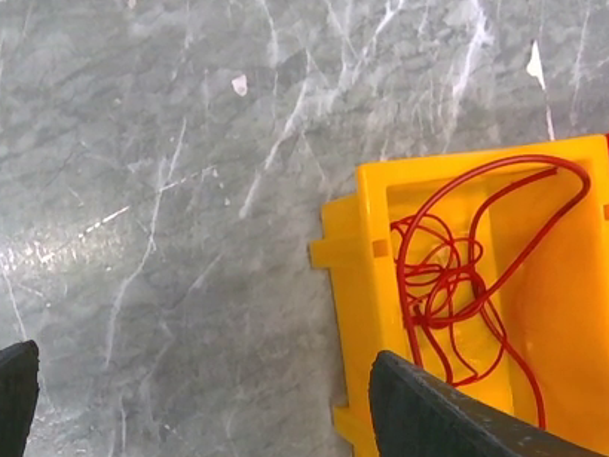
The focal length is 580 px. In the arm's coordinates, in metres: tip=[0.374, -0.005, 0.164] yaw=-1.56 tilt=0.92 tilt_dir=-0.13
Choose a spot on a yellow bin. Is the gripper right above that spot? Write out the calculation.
Yellow bin: at (562, 310)
Spot straight below the gripper: (162, 332)
Gap right in the picture: about 0.193 m
Gap up in the picture: about 0.014 m
Picture right, in the arm's axes = (cos(yaw), sin(yaw)) = (cos(-1.56), sin(-1.56)) = (0.011, -1.000)
Picture up, in the arm's axes = (-sin(yaw), cos(yaw)) = (1.000, 0.011)
Move = gap right * picture right + gap up * picture up = 0.193 * (0.011, -1.000) + 0.014 * (1.000, 0.011) = (0.016, -0.193) m
Goal = tip + move = (0.374, -0.005) + (0.016, -0.193) = (0.390, -0.198) m
Length of the move = sqrt(0.016^2 + (-0.193)^2) = 0.194 m
Lined up (within 0.02 m)? 0.194 >= 0.02, so no
